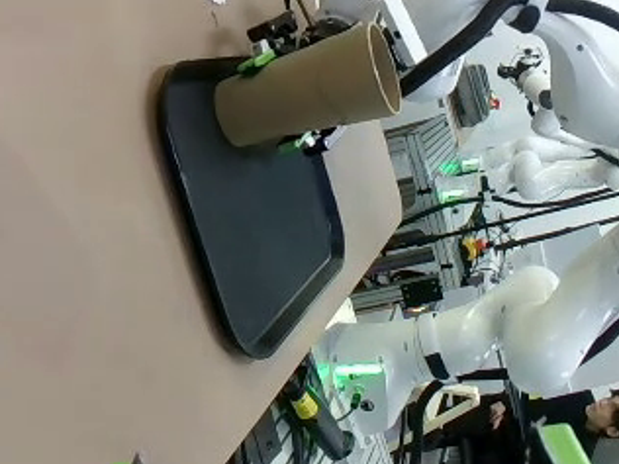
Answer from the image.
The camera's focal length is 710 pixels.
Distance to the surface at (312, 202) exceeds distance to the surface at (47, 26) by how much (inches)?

approximately 18.4 inches

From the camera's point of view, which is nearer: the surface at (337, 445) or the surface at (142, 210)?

the surface at (142, 210)

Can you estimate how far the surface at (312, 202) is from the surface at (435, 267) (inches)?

approximately 73.5 inches

